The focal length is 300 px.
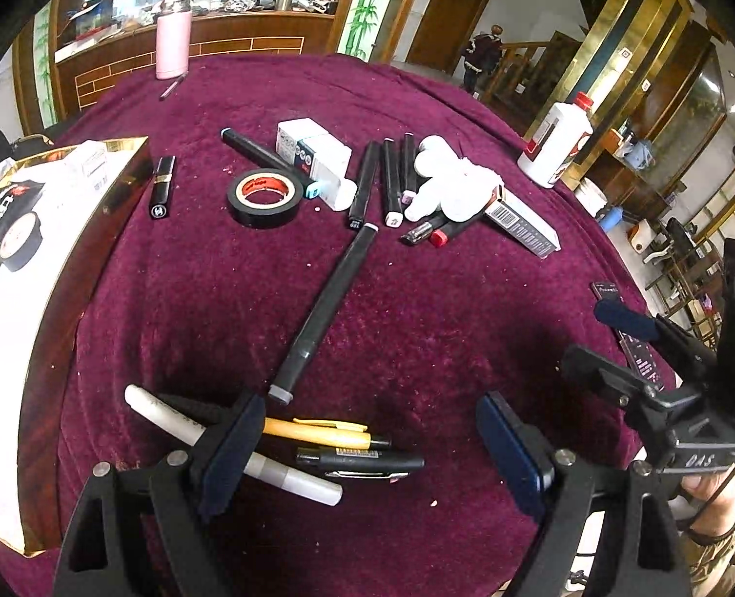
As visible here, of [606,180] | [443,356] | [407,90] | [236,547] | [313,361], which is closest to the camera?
[236,547]

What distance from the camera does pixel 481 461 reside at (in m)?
0.16

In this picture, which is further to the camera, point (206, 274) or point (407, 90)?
point (407, 90)

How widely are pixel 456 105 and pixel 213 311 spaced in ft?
2.05

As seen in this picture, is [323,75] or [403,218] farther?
[323,75]

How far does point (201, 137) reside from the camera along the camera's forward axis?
265 mm

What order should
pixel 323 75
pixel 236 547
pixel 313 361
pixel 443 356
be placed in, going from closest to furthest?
1. pixel 236 547
2. pixel 313 361
3. pixel 443 356
4. pixel 323 75

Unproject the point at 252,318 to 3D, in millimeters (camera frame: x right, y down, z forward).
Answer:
(-71, 12, 176)

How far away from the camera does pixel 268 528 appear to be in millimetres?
113

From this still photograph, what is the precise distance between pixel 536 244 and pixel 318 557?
0.34m

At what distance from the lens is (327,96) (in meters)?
0.40

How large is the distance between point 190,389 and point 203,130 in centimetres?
29.9

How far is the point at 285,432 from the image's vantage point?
0.455ft

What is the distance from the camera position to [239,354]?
162 millimetres

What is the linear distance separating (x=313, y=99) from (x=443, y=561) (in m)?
0.54

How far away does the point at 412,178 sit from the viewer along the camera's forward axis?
0.28m

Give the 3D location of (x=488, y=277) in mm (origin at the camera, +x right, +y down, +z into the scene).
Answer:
(108, -19, 253)

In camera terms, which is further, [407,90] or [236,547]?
[407,90]

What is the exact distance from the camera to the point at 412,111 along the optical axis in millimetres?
443

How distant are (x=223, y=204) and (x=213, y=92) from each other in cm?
30.0

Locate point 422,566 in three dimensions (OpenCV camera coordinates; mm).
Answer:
(31, 151, 117)

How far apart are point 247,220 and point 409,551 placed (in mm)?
244

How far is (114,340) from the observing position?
13.6 cm
